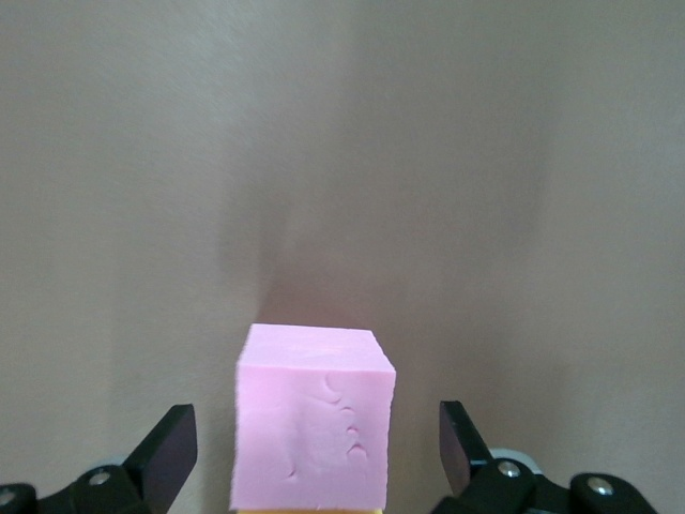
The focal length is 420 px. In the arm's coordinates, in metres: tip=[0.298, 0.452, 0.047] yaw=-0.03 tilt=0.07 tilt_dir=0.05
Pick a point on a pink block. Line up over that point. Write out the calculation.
Pink block: at (313, 428)
Spot straight below the gripper: (317, 409)
Gap right in the image ≈ -0.002 m
Gap up in the image ≈ 0.000 m
Image right, in the arm's axes = (cos(yaw), sin(yaw)) = (cos(-0.03), sin(-0.03)) = (1.000, -0.030)
Image up, in the arm's axes = (-sin(yaw), cos(yaw)) = (0.030, 1.000)
Move = gap right × image right + gap up × image up = -0.002 × (1.000, -0.030) + 0.000 × (0.030, 1.000) = (-0.002, 0.000) m
Goal = tip + move = (0.298, 0.452) + (-0.002, 0.000) = (0.296, 0.452) m
Distance to move = √((-0.002)² + 0.000²) = 0.002 m
Lined up before the move (within 0.02 m)? 0.002 < 0.02, so yes
